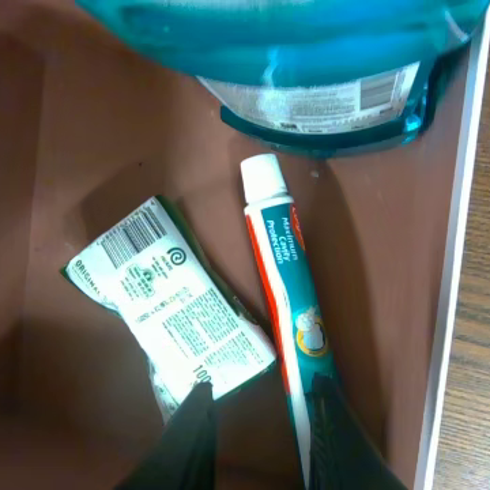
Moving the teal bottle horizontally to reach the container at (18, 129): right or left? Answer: Left
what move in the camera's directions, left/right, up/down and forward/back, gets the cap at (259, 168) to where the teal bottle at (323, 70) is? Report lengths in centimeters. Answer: Right 1.0 cm, up 0.3 cm, back 9.9 cm
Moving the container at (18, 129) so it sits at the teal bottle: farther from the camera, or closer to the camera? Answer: Closer
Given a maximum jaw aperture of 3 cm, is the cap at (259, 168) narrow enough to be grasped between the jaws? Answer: Yes
